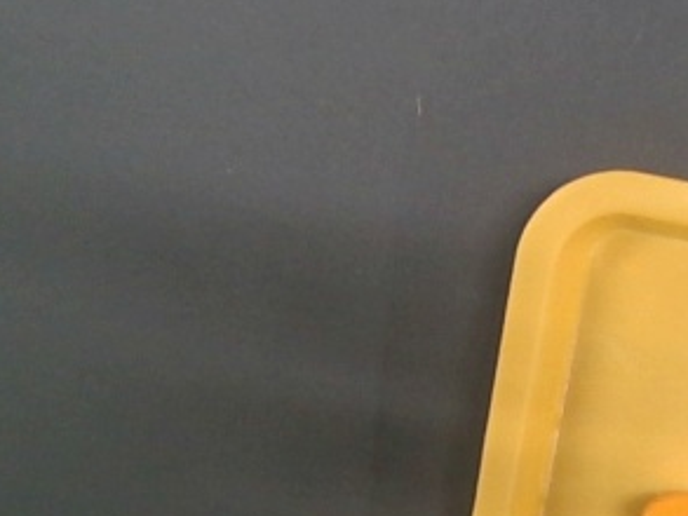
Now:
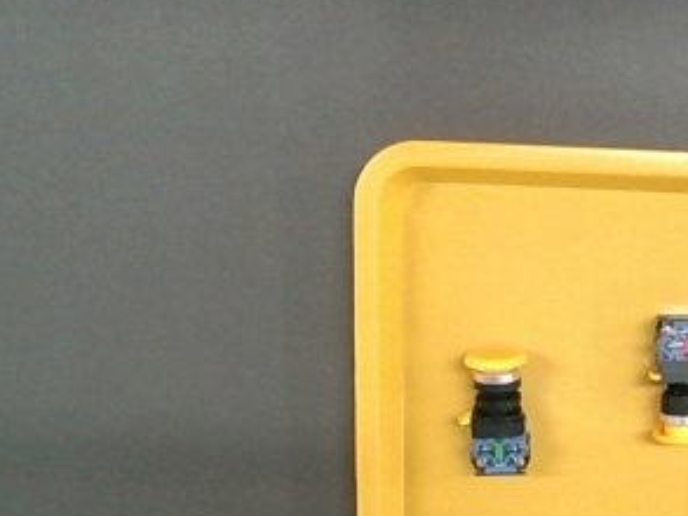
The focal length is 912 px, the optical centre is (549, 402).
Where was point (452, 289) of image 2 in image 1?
[641, 398]
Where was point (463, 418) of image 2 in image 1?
out of view
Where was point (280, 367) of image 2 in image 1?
[362, 460]
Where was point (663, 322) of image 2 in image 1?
out of view
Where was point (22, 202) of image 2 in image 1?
[15, 160]
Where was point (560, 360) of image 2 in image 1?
out of view
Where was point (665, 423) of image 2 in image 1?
out of view
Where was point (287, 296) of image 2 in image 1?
[388, 363]
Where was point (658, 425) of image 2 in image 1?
out of view
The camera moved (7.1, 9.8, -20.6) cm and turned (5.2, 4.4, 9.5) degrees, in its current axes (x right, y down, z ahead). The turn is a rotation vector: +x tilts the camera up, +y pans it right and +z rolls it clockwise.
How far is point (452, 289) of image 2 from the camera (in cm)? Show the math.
In image 1: (641, 398)
Lens distortion: small
Without the rotation = (641, 398) rotated by (-5.2, -4.4, -9.5) degrees = (576, 471)
Parallax in y = 471 − 289 = 182 px
Pixels from centre = 471 − 402 = 69 px
Depth = (focal length × move down − pixels from centre × move ahead) / parallax = (912 × 9.8 − 69 × (-20.6)) / 182 = (8937.6 − (-1421.4)) / 182 = 10359 / 182 = 56.9 cm
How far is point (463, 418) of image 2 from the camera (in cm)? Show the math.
In image 1: out of view, so can't triangulate
Estimated depth ≈ 58.2 cm
